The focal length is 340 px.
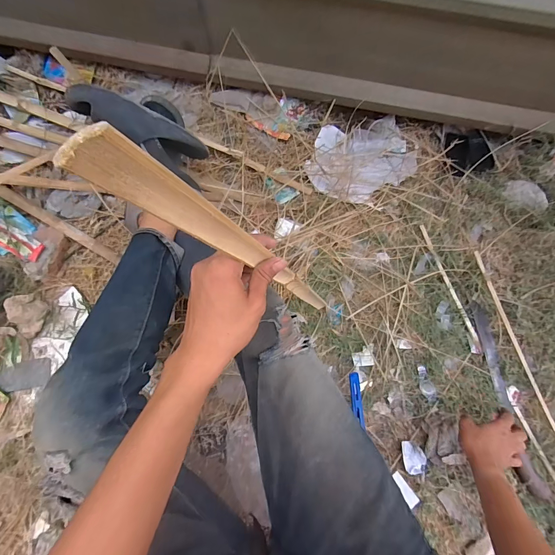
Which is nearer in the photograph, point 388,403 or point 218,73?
point 388,403

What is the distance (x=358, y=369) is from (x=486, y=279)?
1.199ft

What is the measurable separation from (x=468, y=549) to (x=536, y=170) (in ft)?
2.891

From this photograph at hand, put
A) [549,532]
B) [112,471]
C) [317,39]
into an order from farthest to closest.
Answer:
[317,39]
[549,532]
[112,471]

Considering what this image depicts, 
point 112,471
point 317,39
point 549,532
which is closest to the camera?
point 112,471

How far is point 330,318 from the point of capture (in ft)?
2.625

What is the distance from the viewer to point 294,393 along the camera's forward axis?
47.1 cm

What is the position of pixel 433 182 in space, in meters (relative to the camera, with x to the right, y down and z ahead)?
(0.403, -0.247, 0.871)

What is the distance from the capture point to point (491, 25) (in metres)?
0.703

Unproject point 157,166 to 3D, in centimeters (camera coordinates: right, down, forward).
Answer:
(-5.7, -5.3, 16.0)

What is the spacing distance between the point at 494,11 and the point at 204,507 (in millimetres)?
1031

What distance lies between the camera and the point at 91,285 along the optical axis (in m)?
0.798

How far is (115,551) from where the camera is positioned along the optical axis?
256 mm

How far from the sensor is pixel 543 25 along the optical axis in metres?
0.658

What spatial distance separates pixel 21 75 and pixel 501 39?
3.995 ft

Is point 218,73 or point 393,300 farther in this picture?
point 218,73

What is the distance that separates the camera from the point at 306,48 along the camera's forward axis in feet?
2.816

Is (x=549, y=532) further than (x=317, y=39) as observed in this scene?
No

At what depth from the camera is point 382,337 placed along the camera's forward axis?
0.761 meters

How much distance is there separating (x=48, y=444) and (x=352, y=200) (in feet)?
2.469

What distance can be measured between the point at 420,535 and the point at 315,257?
555mm

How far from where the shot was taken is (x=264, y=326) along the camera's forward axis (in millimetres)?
499

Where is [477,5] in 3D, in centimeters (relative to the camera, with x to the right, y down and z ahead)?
(40.7, -55.3, 68.5)
